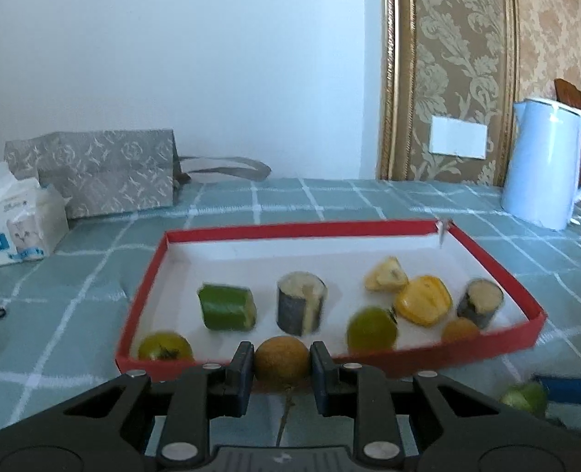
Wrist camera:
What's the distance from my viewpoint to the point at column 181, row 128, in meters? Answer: The point at column 181, row 128 lies at roughly 0.744 m from the camera.
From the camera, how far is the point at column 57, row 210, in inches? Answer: Relative to the camera, the point at column 57, row 210 sits at a depth of 15.5 in.
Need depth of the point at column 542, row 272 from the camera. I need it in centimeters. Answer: From the lens, the point at column 542, row 272 is about 35.7 cm away.
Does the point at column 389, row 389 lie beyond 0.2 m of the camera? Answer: No.
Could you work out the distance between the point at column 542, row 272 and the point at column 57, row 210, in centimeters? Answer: The Euclidean distance from the point at column 542, row 272 to the point at column 57, row 210 measures 65.0 cm.
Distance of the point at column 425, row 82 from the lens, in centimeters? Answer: The point at column 425, row 82 is at a depth of 70.1 cm.
